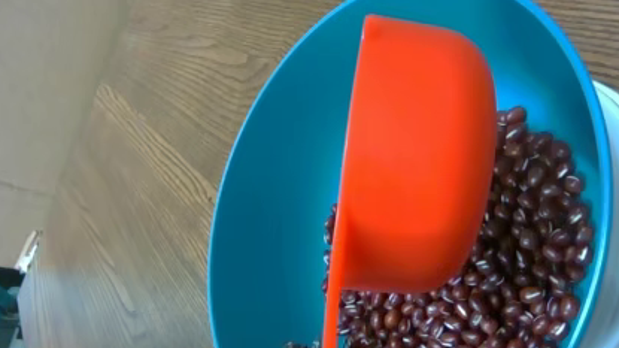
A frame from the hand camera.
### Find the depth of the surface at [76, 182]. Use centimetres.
79.6 cm.

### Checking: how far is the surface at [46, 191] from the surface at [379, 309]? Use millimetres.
857 mm.

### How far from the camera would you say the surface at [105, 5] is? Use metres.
0.821 m.

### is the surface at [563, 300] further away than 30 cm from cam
No.

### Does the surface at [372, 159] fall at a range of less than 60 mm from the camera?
No.

